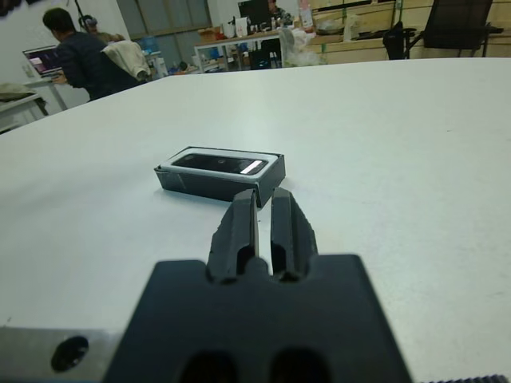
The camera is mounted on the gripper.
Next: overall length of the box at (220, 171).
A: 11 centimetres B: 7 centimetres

A

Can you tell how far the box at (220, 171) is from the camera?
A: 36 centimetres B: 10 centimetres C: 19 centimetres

C

